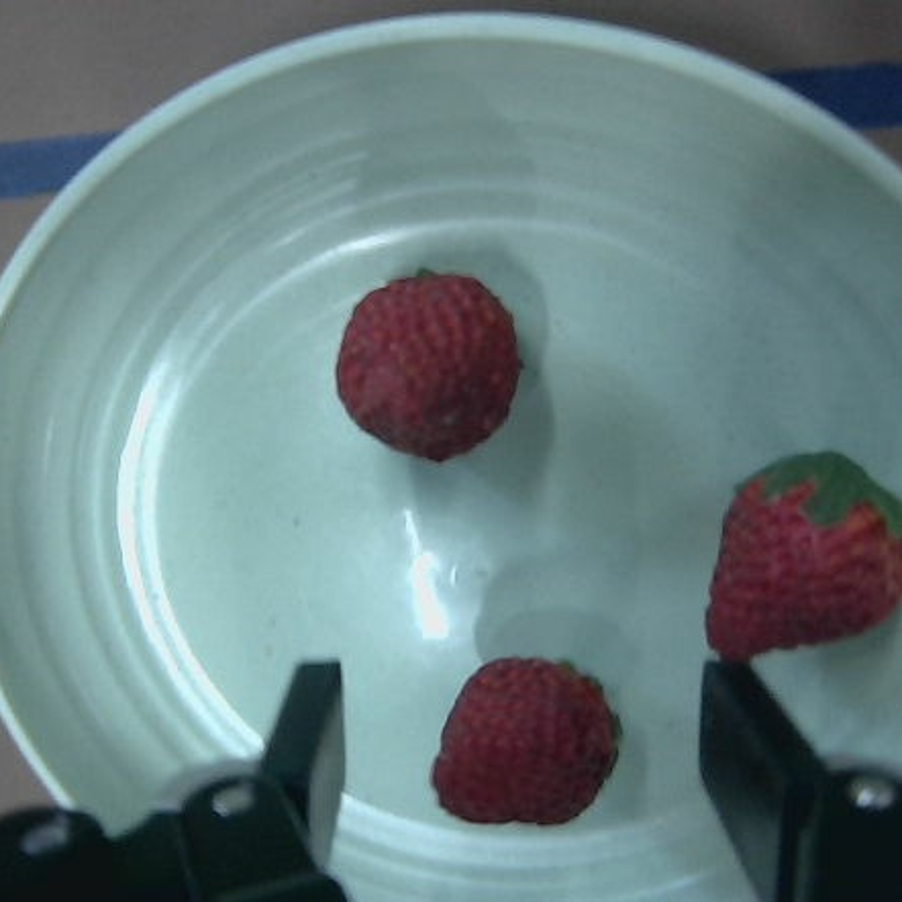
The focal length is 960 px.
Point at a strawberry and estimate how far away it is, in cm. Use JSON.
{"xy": [813, 566], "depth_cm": 15.1}
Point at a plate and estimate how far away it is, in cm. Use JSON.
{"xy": [735, 290], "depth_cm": 15.6}
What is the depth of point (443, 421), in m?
0.156
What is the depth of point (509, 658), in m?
0.193
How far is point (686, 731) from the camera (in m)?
0.193
